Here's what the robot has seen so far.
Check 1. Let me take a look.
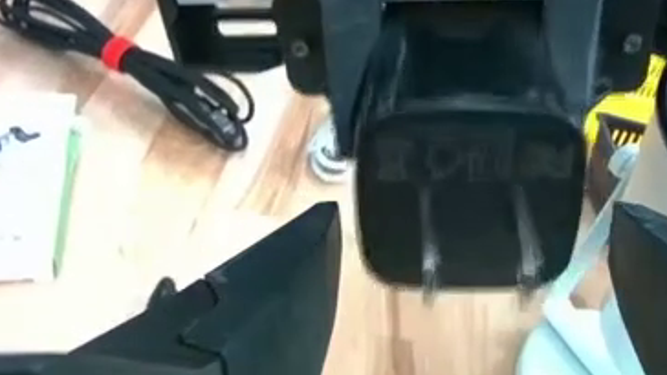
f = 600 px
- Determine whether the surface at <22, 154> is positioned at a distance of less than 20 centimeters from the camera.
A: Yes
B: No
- B
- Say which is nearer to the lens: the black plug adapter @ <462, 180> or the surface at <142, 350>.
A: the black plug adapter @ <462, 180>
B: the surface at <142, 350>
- B
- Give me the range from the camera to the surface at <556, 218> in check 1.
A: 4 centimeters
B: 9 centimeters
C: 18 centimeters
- B
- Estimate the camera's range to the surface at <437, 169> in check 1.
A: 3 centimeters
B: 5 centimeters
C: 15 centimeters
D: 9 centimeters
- D
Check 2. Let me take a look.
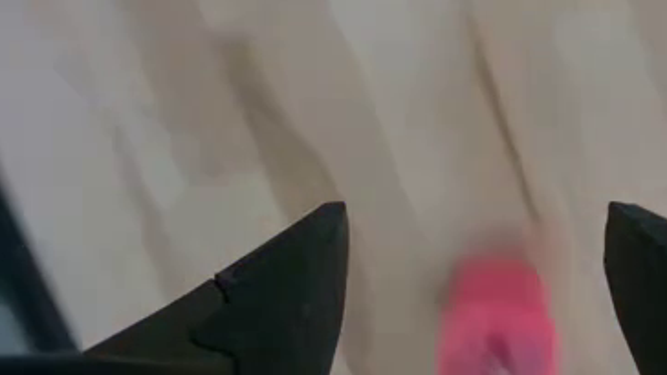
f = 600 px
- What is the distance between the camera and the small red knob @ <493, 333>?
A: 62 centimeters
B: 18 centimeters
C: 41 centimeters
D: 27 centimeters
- B
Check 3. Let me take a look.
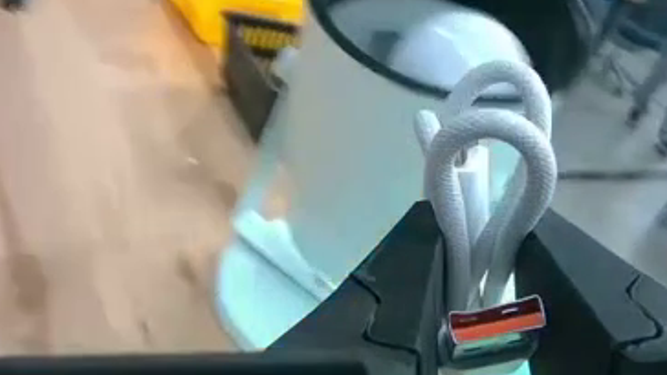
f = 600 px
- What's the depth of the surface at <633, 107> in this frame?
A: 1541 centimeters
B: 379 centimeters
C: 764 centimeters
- B
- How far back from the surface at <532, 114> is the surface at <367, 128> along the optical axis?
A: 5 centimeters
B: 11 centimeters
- B
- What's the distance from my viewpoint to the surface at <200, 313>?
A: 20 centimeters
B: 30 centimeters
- B
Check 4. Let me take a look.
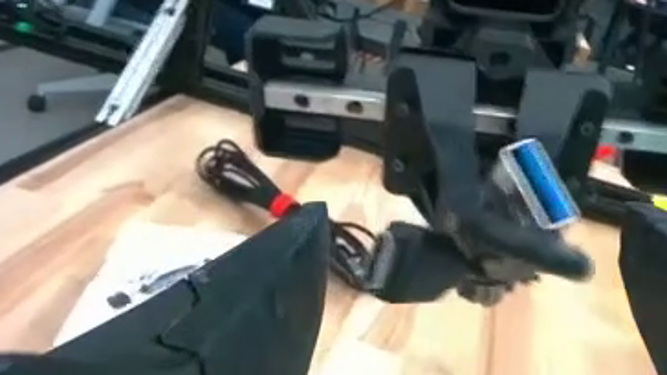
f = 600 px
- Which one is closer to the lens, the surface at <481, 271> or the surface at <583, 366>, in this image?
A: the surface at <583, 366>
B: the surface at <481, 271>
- B
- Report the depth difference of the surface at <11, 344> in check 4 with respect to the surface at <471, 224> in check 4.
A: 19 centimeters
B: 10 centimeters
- A
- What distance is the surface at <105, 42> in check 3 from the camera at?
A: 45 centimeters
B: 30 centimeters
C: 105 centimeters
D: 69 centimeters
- A
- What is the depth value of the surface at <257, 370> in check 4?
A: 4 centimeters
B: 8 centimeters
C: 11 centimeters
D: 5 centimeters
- B
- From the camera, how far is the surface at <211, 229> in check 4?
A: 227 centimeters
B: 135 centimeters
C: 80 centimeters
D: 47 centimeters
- D
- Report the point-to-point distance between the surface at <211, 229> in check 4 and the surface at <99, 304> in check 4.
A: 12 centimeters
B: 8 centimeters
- A
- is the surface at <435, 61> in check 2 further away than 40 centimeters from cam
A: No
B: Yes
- A
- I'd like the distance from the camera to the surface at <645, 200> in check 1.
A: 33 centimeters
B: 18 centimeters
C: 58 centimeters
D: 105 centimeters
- B
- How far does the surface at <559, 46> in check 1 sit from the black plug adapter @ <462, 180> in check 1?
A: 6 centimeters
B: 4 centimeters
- B
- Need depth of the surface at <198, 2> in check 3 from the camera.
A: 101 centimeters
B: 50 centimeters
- B
